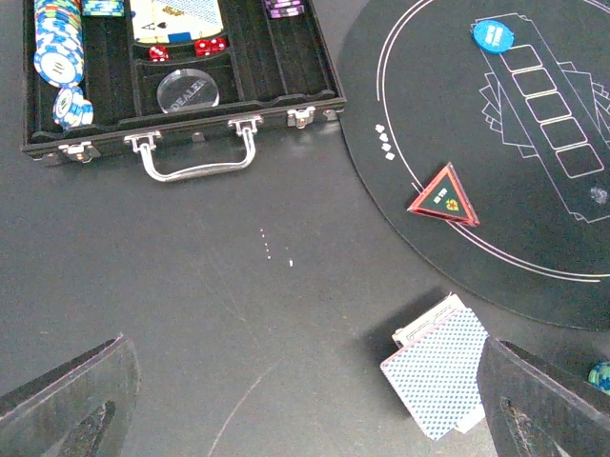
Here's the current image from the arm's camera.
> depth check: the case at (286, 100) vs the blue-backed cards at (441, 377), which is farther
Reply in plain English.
That would be the case.
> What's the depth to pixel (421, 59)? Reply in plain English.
The depth is 430mm.
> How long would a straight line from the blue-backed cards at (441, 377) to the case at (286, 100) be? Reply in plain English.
They're about 276mm apart.
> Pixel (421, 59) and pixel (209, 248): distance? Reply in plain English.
I'd say 320mm.
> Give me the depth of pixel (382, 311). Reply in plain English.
334mm, roughly.
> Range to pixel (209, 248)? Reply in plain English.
Estimated at 342mm.
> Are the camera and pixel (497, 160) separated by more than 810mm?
no
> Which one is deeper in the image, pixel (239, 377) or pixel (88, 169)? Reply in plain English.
Farther: pixel (88, 169)
